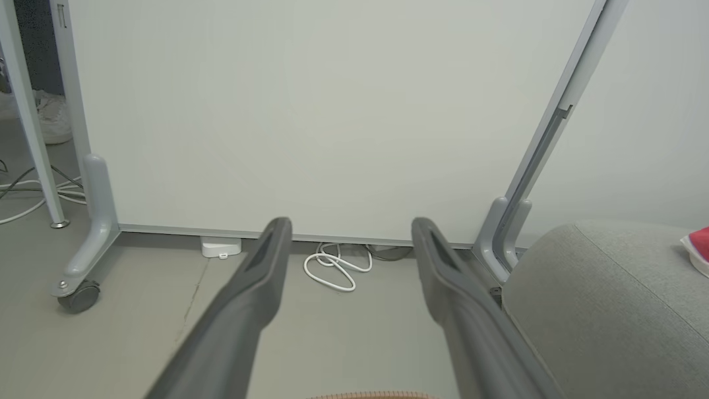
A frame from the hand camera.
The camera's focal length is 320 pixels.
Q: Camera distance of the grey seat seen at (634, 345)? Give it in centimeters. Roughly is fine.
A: The z-distance from the camera to the grey seat seen at (634, 345) is 40 cm.
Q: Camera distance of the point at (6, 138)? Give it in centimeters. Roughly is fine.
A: The z-distance from the camera to the point at (6, 138) is 114 cm.
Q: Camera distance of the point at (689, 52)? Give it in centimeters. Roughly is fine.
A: The z-distance from the camera to the point at (689, 52) is 69 cm.
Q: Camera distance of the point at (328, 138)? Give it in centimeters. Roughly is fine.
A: The z-distance from the camera to the point at (328, 138) is 70 cm.
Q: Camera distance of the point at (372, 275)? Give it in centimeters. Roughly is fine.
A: The z-distance from the camera to the point at (372, 275) is 85 cm.
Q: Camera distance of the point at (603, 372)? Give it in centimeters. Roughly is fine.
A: The z-distance from the camera to the point at (603, 372) is 43 cm.
